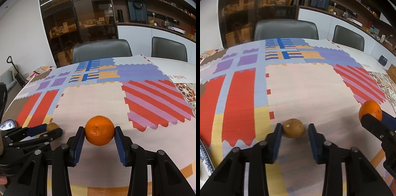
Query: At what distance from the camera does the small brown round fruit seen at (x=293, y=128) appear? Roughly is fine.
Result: 10 cm.
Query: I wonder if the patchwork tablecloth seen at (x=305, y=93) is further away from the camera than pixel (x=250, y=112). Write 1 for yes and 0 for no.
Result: 1
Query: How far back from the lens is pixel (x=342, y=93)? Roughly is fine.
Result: 19 cm.
